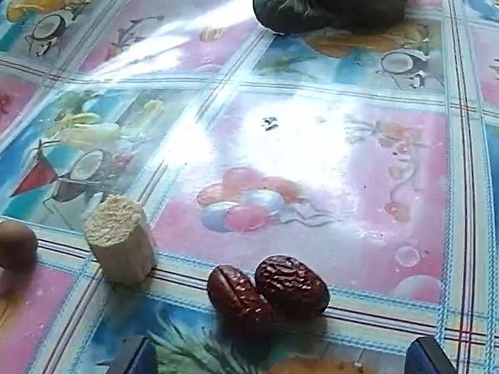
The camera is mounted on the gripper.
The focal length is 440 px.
Give me a length estimate for the brown fruit near [291, 287].
0.028 metres
Could you tell me the width of the brown fruit near [291, 287]?
0.019 metres
